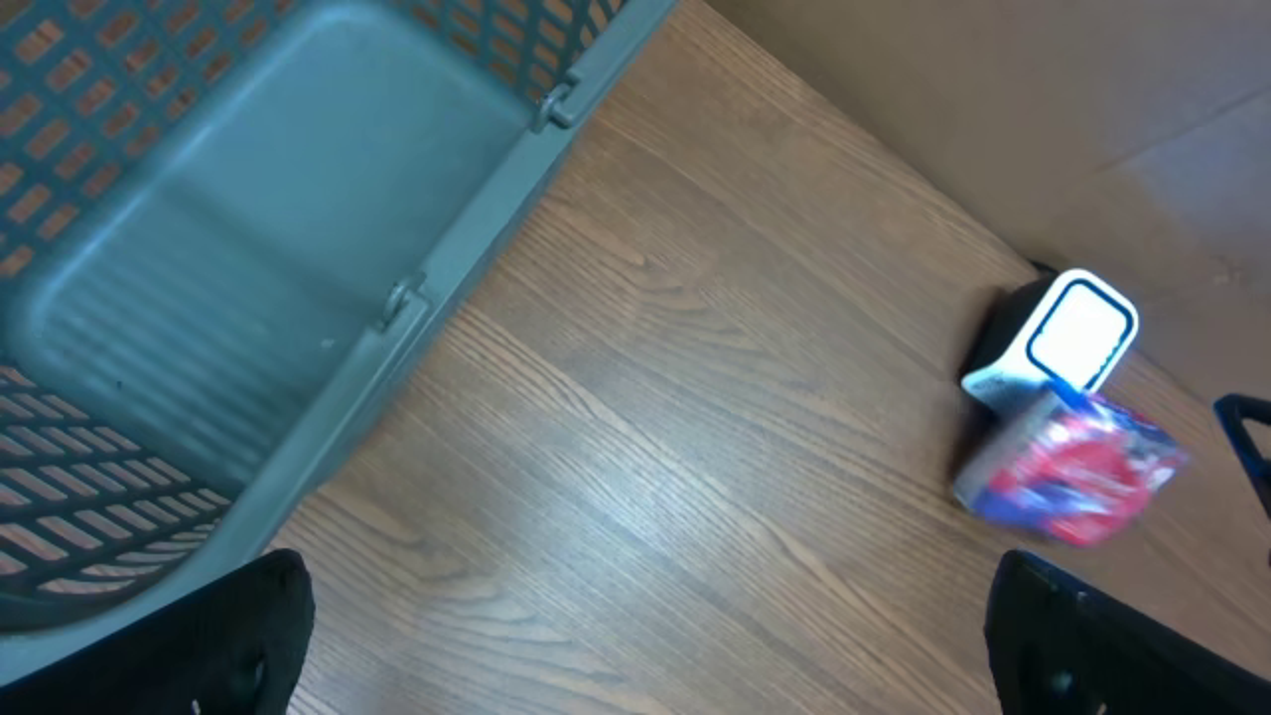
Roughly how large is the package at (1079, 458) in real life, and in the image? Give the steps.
Real size ≈ 12.0 cm
Endpoints: (1021, 525), (1122, 410)
Size in the image = √((1122 − 1021)² + (525 − 410)²) = 153 px
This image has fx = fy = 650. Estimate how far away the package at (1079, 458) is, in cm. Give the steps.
Distance = focal length × real size ÷ size in the image = 650 × 12.0 ÷ 153 = 51.0 cm
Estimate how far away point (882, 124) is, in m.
0.630
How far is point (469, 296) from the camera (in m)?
0.512
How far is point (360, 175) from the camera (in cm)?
49.8
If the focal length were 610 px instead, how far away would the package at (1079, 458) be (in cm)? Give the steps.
Distance = focal length × real size ÷ size in the image = 610 × 12.0 ÷ 153 = 47.8 cm
